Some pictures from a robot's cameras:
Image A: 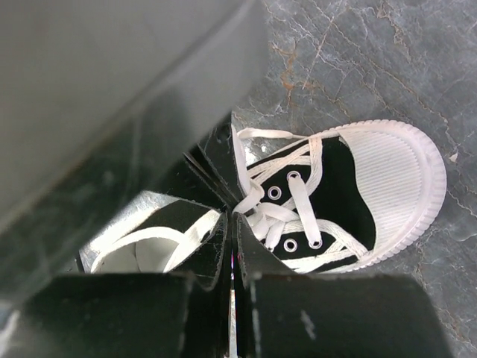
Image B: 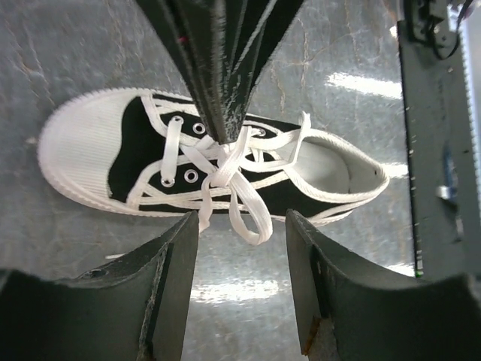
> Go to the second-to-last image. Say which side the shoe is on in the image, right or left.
right
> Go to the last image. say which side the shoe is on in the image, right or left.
left
